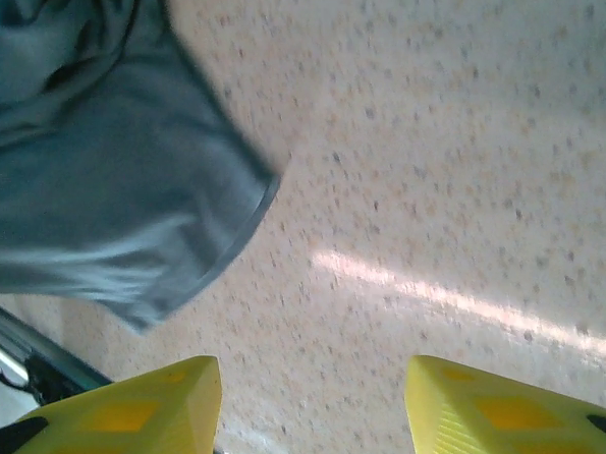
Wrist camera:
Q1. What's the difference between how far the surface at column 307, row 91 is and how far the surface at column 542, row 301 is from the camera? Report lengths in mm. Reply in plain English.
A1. Depth difference is 27 mm.

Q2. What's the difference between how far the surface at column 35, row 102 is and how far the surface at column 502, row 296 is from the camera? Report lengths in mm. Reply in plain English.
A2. Depth difference is 98 mm.

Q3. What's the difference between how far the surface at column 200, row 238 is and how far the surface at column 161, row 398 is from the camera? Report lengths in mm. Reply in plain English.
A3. Depth difference is 182 mm.

